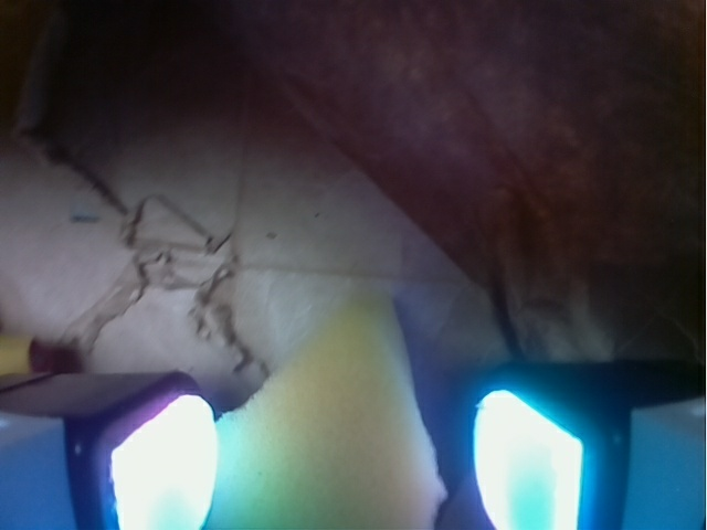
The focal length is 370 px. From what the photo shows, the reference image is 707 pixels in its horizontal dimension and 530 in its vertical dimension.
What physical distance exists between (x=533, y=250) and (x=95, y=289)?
0.11 meters

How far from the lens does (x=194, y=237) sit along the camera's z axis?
0.09 m

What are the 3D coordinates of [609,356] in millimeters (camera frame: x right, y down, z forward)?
(69, 22, 87)

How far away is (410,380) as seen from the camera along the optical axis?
3.44 inches

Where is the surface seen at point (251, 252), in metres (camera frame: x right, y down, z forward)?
(-0.021, -0.004, 0.089)

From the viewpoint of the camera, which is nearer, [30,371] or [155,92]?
[30,371]

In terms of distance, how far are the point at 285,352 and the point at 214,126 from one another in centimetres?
6.0

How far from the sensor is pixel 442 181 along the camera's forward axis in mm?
96

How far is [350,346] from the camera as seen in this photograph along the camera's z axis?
0.289 ft

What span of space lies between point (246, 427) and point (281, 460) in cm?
1.1

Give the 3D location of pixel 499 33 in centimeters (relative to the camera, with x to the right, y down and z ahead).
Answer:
(4.5, -6.5, 9.5)

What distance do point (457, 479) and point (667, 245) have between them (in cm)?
8.2

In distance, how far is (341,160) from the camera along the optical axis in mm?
95

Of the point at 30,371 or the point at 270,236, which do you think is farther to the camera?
the point at 270,236

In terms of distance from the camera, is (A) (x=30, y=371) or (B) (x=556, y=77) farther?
(B) (x=556, y=77)

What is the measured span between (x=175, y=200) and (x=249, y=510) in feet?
0.25

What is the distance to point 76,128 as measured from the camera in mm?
89

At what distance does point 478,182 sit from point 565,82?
38 mm

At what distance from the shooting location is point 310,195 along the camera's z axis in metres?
0.09

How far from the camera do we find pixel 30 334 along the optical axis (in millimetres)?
82

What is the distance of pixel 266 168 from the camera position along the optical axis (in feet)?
0.30
